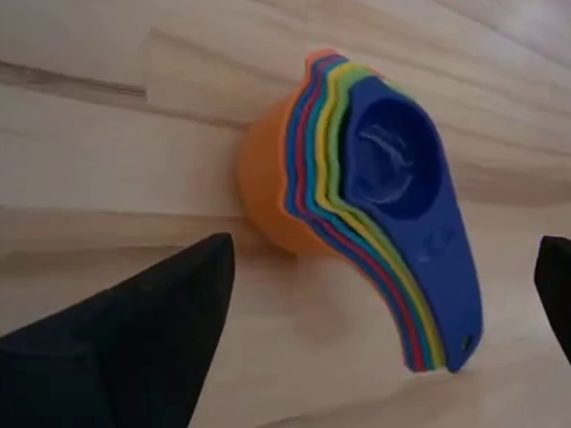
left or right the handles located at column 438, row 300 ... Right
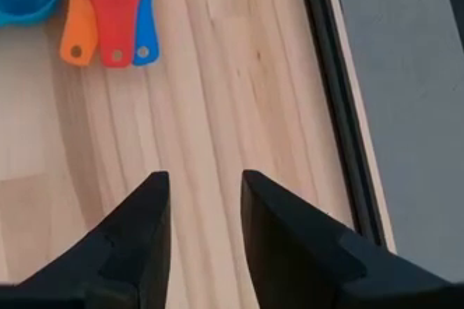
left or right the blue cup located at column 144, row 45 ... Left
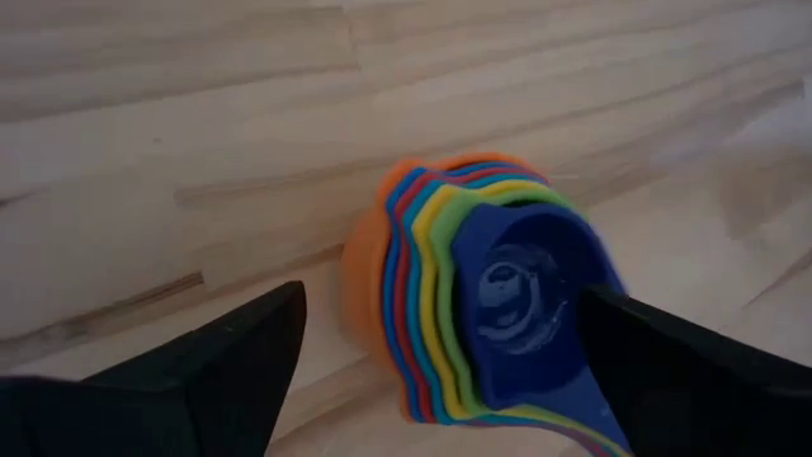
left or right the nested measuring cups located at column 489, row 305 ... Right
